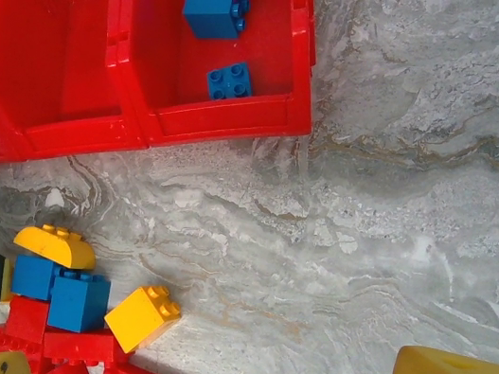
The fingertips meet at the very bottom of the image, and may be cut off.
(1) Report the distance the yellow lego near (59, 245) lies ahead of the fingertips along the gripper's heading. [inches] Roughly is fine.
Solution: 8 inches
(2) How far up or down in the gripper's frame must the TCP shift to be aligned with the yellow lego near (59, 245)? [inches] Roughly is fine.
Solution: 3 inches down
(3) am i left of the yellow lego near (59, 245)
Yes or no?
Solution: no
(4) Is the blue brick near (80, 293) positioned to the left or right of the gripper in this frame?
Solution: left
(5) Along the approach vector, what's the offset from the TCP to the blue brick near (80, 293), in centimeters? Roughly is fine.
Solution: 16 centimeters
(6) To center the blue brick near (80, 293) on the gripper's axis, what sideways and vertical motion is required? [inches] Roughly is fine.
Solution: 4 inches left and 4 inches down
